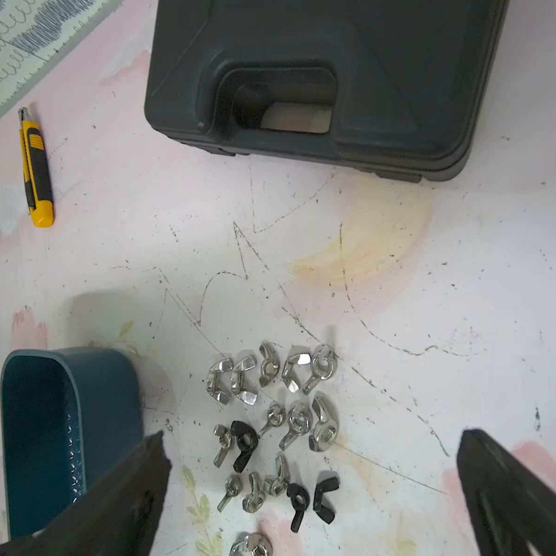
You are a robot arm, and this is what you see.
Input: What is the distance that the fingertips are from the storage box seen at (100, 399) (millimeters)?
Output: About 294 millimeters from the storage box seen at (100, 399).
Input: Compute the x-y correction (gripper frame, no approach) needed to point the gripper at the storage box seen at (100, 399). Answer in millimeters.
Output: The alignment correction needed for the storage box seen at (100, 399) in the tool frame is 203 millimeters to the left and 149 millimeters down.
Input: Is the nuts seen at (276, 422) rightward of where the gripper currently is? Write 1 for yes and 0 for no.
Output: 0
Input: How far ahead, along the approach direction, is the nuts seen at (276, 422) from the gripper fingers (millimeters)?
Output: Approximately 119 millimeters.
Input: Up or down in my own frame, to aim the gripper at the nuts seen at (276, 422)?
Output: To aim directly at the nuts seen at (276, 422), the end effector must shift, in its own frame, down.
